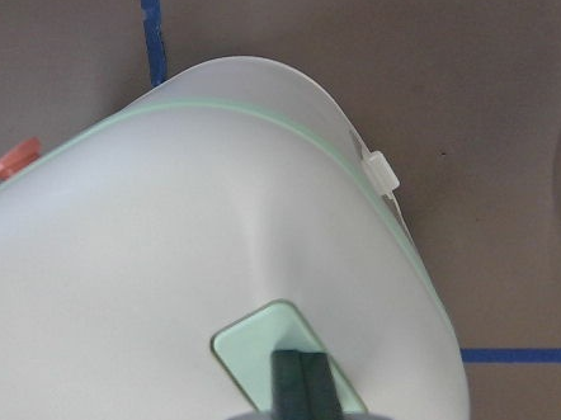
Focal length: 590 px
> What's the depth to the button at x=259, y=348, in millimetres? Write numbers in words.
one hundred fifty-three millimetres
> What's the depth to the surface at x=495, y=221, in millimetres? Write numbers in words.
three hundred twenty-nine millimetres
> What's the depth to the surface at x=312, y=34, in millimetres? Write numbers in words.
two hundred ninety-six millimetres
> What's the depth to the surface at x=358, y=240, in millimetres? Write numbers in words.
one hundred fifty-eight millimetres
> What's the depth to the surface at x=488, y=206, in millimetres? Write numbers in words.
three hundred twenty-five millimetres
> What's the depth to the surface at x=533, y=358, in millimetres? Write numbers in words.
three hundred sixty-one millimetres
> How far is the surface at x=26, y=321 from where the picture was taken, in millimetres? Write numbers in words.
one hundred fifty-six millimetres
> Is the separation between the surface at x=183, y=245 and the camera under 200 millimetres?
yes
